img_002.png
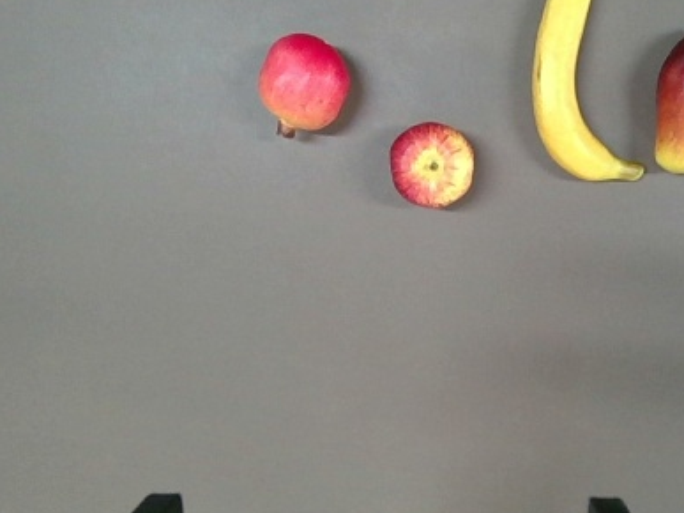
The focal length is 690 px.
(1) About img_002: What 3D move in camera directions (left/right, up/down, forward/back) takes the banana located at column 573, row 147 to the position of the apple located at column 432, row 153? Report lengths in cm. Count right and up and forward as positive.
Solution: [-12.0, -0.7, -1.2]
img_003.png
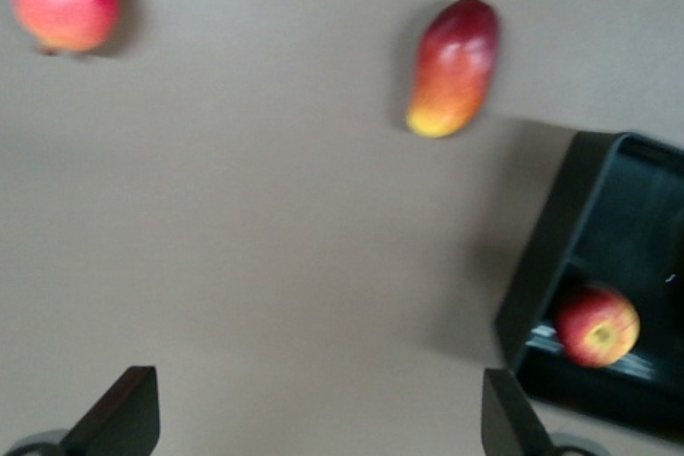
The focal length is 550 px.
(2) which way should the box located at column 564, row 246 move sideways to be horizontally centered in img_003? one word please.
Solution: left
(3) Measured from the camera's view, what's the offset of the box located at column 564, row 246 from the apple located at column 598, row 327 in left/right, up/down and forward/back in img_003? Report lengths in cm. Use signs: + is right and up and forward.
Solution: [-4.4, 7.6, -3.7]
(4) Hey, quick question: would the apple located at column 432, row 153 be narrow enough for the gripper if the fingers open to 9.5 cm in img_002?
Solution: Yes.
